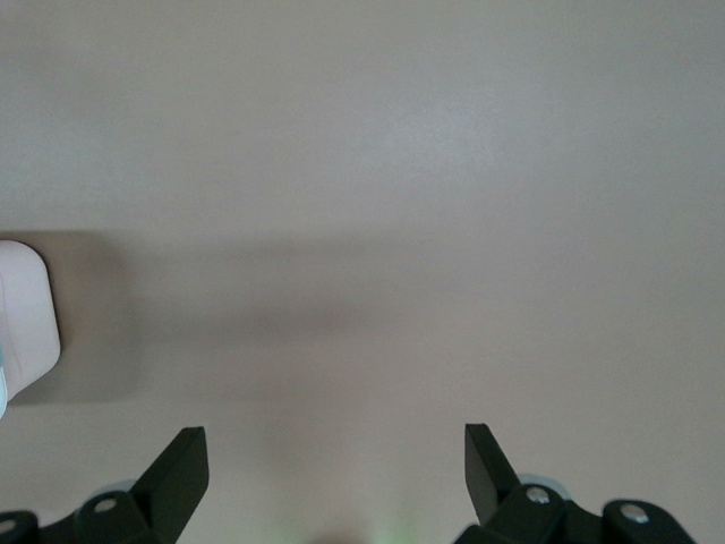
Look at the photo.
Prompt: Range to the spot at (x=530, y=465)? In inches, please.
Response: 26 in

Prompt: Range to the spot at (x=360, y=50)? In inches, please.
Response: 21 in

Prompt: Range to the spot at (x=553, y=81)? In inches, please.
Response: 21 in

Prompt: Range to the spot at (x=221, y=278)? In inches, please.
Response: 24 in

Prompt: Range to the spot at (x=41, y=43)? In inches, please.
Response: 22 in

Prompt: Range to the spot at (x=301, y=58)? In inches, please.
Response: 22 in

